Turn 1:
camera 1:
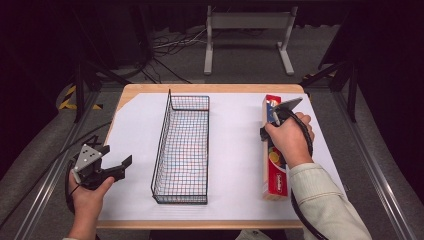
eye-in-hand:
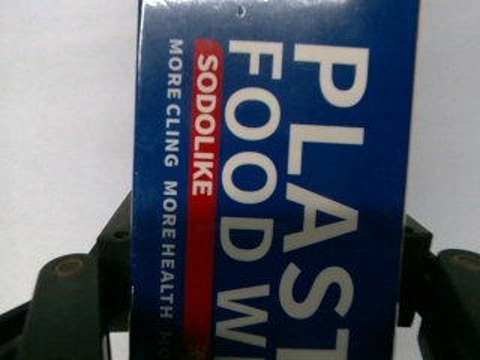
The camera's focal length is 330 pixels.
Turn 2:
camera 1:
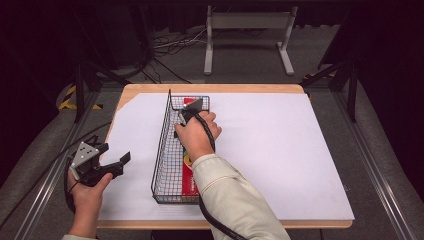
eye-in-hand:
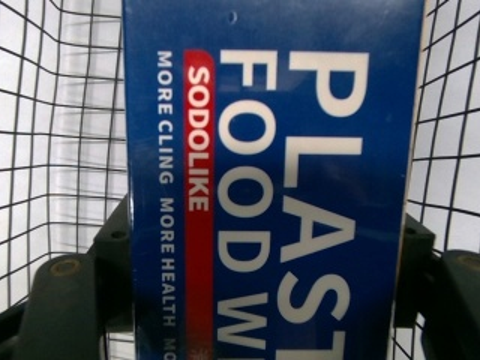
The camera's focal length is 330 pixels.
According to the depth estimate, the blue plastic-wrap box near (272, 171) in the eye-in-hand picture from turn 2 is 5cm from the camera.
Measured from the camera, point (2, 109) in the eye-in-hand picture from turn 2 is 15cm away.
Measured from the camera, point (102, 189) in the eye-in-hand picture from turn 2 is 15cm away.
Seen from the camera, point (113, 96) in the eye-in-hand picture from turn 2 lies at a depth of 14cm.
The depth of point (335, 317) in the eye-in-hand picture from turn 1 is 7cm.
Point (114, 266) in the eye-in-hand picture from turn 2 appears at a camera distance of 7cm.
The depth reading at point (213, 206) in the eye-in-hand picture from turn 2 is 5cm.
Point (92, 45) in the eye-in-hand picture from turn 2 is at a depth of 14cm.
